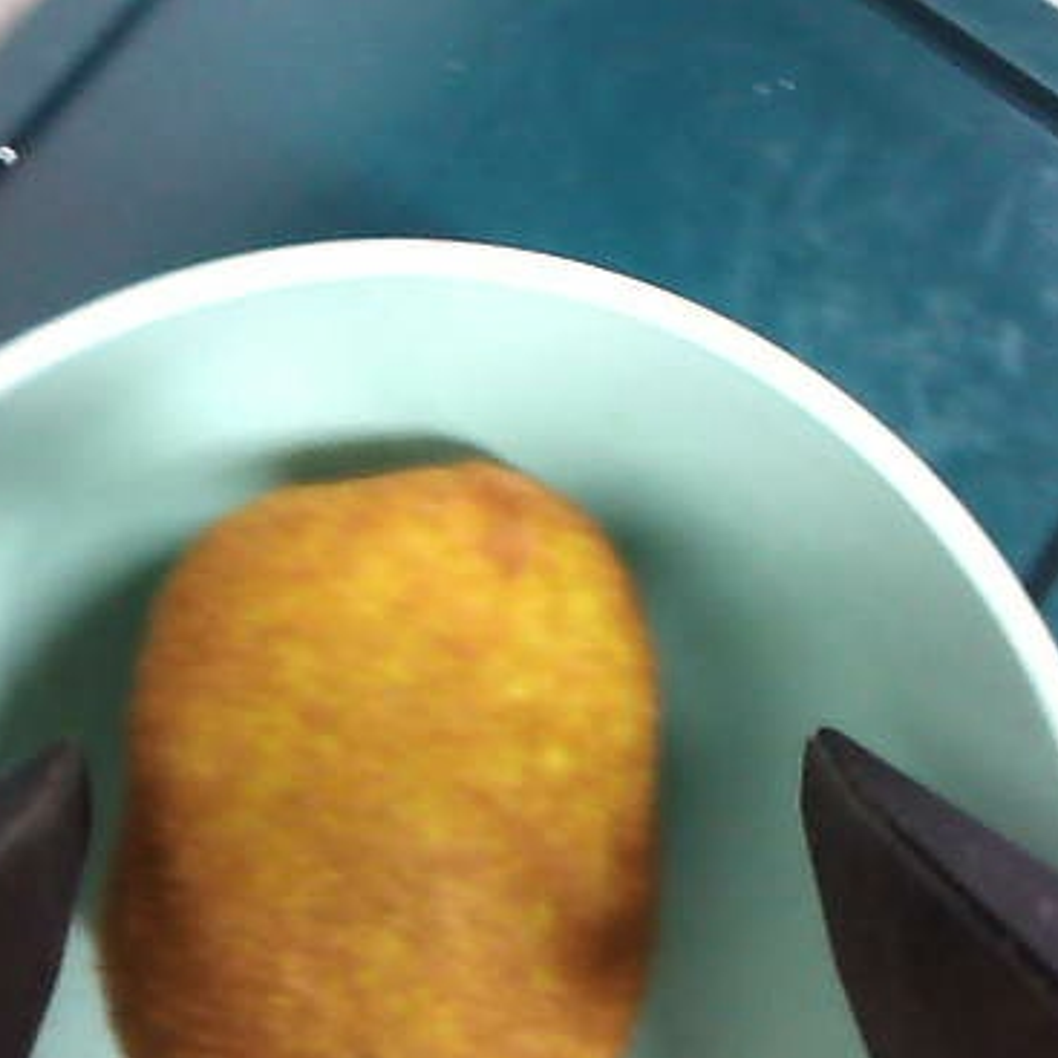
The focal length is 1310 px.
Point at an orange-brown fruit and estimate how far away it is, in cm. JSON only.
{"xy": [387, 808], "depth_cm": 11.5}
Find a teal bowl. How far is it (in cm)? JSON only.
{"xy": [863, 603], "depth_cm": 12.1}
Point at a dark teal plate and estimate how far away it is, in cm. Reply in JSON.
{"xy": [661, 87], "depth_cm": 18.2}
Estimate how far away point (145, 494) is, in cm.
13.4
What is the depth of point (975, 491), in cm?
17.4
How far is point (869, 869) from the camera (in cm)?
10.6
